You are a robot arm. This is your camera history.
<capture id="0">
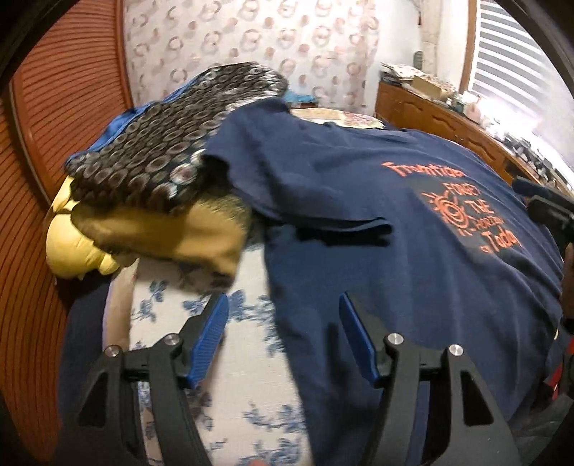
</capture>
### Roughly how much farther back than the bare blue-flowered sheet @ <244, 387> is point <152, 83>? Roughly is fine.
Around 1204 mm.

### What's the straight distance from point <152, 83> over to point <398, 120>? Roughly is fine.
Around 2300 mm.

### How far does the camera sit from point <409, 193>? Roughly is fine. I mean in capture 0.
Around 216 mm.

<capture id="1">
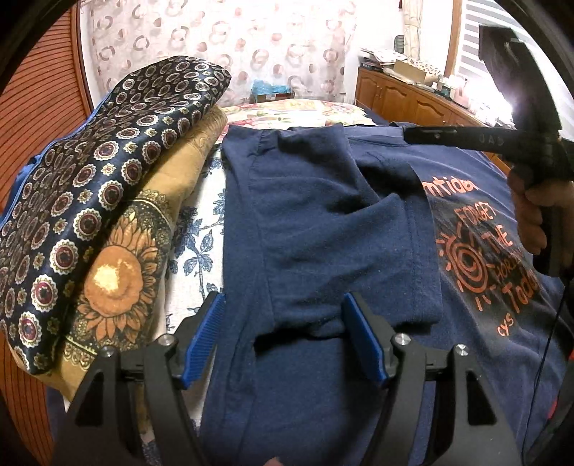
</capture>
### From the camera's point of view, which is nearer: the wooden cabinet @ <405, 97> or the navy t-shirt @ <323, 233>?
The navy t-shirt.

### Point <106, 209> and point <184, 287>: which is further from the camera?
Point <184, 287>.

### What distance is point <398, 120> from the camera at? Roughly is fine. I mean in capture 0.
Around 1683 mm.

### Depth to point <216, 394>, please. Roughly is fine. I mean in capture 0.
Around 100 mm.

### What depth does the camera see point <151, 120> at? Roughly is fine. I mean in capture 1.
Around 116 mm.

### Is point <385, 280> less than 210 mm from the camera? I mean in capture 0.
Yes.

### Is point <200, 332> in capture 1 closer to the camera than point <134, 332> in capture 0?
Yes.

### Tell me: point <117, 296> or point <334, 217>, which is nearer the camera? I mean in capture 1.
Point <117, 296>.

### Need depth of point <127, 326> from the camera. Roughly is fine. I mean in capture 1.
Around 77 mm.

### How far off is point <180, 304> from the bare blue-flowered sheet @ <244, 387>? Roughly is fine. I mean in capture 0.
Around 72 mm.

